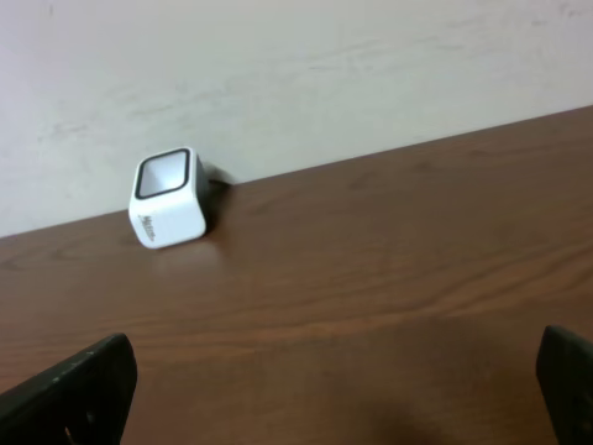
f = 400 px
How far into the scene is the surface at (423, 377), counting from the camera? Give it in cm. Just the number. 27.0
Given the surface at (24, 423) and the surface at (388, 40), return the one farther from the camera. surface at (388, 40)
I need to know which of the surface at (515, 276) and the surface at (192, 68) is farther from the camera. surface at (192, 68)
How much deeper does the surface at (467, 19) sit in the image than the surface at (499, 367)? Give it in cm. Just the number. 24.9
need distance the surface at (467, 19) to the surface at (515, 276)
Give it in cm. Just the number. 36.7
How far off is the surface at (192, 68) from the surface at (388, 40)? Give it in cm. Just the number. 26.7
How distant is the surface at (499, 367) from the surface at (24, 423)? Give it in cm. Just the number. 27.1
